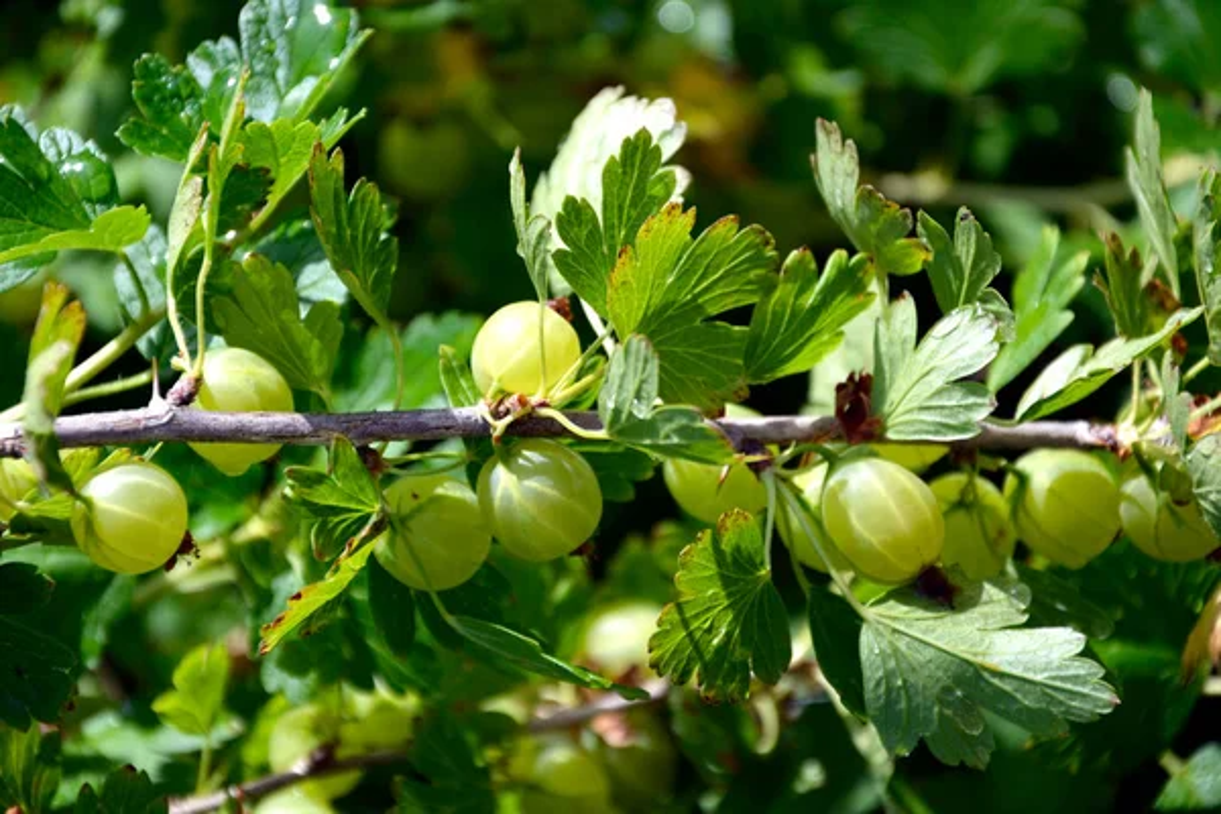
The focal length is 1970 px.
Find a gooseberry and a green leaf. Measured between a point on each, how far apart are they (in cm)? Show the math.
Gooseberry: at (241, 397), depth ~ 25.9 cm
Green leaf: at (971, 672), depth ~ 25.4 cm
Difference in the image plane ~ 10.2 cm
Depth difference = 25.9 - 25.4 = 0.5 cm
Total distance = sqrt(difference in the image plane**2 + depth difference**2) = sqrt(10.2**2 + 0.5**2) = 10.2 cm
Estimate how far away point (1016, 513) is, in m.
0.284
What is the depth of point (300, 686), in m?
0.303
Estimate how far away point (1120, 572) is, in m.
0.308
